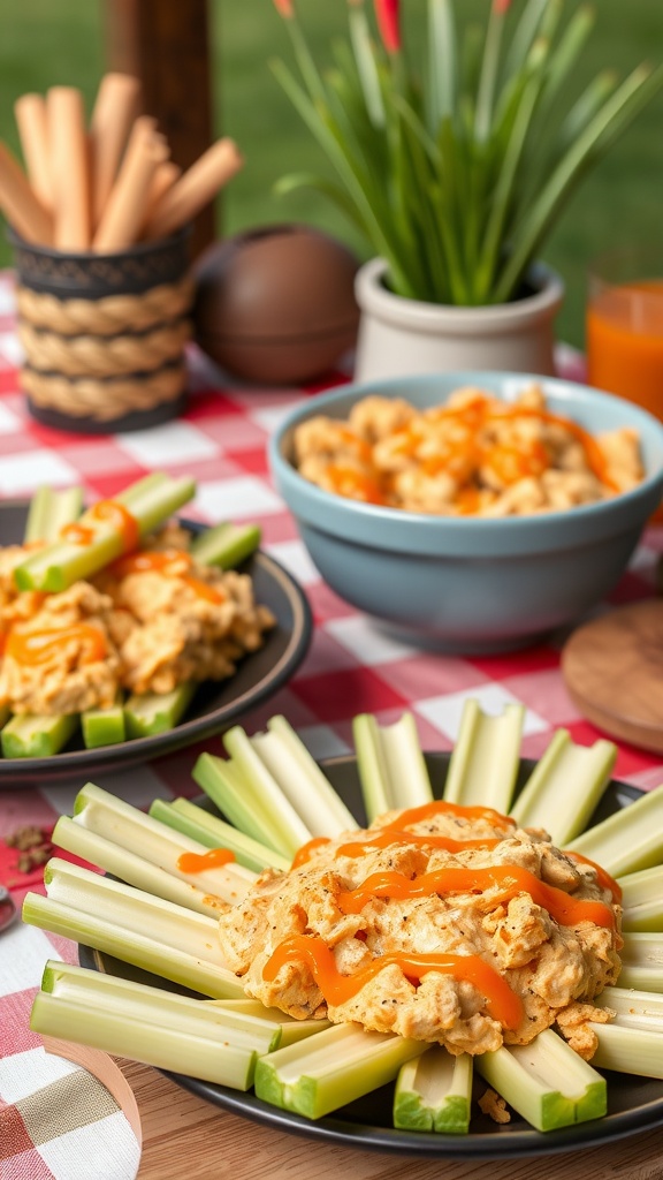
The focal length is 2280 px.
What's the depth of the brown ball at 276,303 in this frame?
About 151 cm.
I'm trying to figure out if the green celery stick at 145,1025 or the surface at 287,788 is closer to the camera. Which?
The green celery stick at 145,1025.
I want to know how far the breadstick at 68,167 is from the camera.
About 145 cm.
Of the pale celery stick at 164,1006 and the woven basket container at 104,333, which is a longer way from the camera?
The woven basket container.
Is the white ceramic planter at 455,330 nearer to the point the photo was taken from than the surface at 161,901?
No.
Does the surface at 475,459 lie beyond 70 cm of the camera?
Yes.
